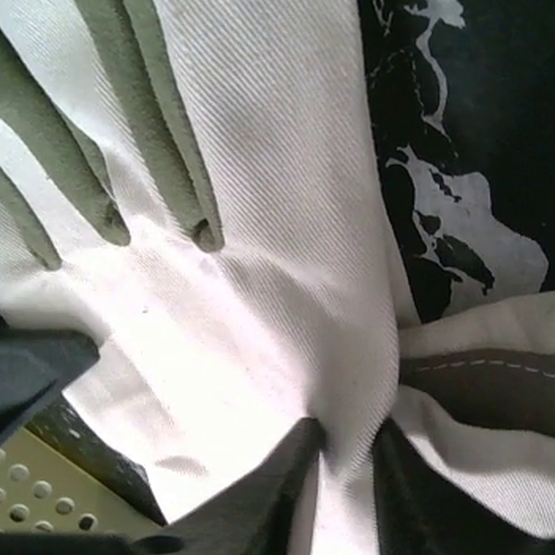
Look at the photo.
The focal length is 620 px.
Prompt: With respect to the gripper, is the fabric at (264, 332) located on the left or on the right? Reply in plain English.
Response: In the photo, the fabric at (264, 332) is found to the left of the gripper.

